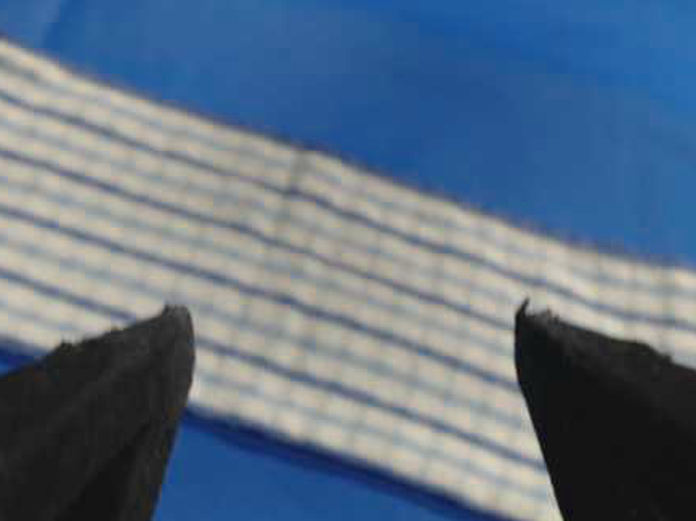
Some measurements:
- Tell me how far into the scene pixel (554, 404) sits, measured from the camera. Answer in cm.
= 14.4
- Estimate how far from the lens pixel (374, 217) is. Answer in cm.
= 41.1
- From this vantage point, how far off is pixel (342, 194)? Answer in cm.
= 41.4
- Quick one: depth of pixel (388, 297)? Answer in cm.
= 38.7
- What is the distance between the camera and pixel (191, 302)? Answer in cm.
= 37.1
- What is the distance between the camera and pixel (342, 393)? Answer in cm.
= 35.7
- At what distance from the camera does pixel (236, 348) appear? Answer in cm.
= 36.1
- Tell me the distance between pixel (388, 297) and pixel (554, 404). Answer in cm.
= 24.3
